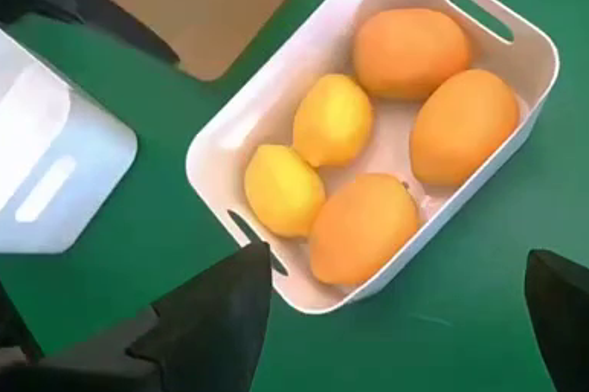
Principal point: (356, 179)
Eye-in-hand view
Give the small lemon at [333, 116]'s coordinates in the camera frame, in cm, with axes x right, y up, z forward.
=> (-1.6, 3.9, 31.3)
